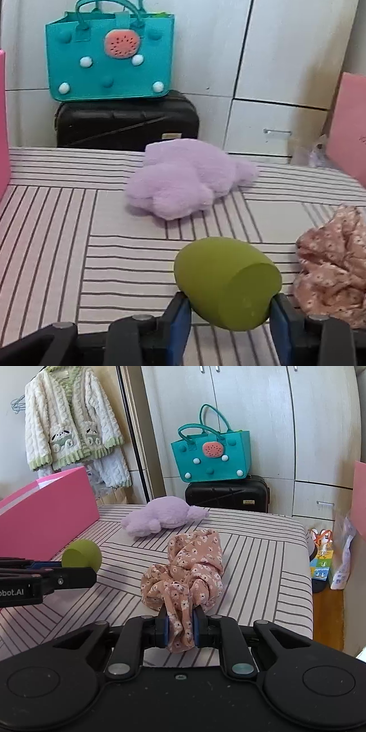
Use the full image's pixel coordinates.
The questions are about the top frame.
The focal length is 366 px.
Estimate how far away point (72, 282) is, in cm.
20.5
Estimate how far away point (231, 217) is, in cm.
29.6
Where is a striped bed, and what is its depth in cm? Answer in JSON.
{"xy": [127, 268], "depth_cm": 22.6}
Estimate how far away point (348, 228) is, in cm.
22.7
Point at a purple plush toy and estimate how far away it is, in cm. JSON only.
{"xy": [186, 184], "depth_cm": 26.7}
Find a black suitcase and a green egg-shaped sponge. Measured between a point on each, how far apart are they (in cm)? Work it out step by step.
Black suitcase: pixel (127, 120), depth ~ 81.6 cm
Green egg-shaped sponge: pixel (228, 283), depth ~ 13.4 cm
Offset in the image plane ~ 34.1 cm
Depth offset = 81.6 - 13.4 = 68.2 cm
Distance = sqrt(offset in the image plane**2 + depth offset**2) = sqrt(34.1**2 + 68.2**2) = 76.2 cm
